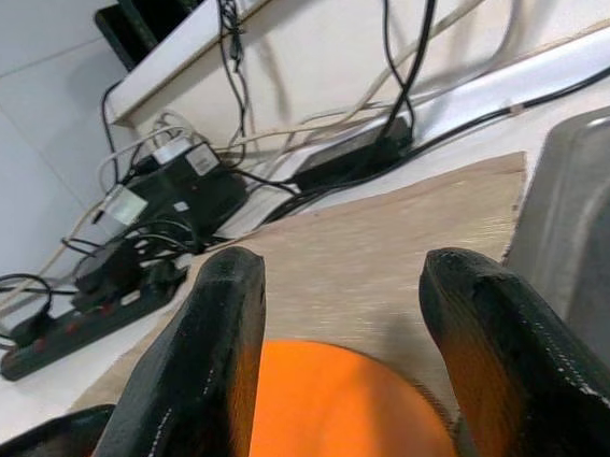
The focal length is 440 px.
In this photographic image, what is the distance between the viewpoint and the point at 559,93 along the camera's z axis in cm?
34.7

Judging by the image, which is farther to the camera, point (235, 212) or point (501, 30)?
point (235, 212)

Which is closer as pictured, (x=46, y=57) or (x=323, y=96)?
(x=323, y=96)

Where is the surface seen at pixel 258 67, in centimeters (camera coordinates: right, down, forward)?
(-5.6, -19.6, 52.1)

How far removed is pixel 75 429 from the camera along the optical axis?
206mm

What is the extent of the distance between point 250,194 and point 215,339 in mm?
574

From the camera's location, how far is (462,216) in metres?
0.277

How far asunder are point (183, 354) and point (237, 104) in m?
0.552

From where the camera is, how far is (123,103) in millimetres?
695

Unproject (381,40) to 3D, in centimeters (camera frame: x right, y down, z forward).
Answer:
(7.4, -18.2, 41.1)

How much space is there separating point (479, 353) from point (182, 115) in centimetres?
65.7

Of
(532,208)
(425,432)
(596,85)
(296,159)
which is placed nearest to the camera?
(425,432)

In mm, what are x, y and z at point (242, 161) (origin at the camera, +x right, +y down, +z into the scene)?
(-89, -96, 617)

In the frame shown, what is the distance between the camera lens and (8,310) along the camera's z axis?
2.104 feet

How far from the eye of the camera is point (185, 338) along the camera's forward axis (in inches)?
2.53

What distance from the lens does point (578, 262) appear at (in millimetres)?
205

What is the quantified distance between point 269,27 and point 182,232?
10.48 inches

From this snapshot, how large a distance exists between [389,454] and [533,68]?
348mm

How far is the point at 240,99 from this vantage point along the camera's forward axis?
1.853ft

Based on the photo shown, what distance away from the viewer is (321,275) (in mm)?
323

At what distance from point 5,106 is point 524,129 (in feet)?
2.331

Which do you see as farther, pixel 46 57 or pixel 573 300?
pixel 46 57

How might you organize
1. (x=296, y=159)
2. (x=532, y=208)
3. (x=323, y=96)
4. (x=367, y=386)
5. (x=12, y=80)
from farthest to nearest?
(x=12, y=80) > (x=296, y=159) > (x=323, y=96) > (x=532, y=208) > (x=367, y=386)
